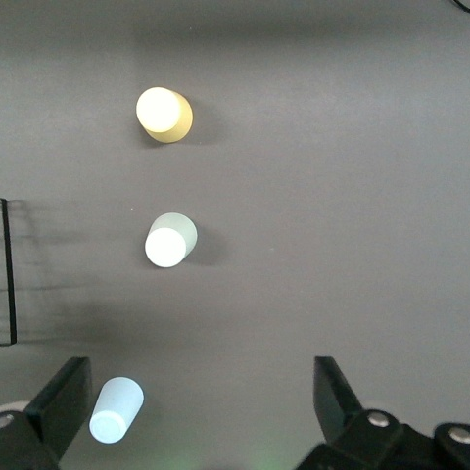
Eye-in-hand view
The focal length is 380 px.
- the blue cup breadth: 7 centimeters
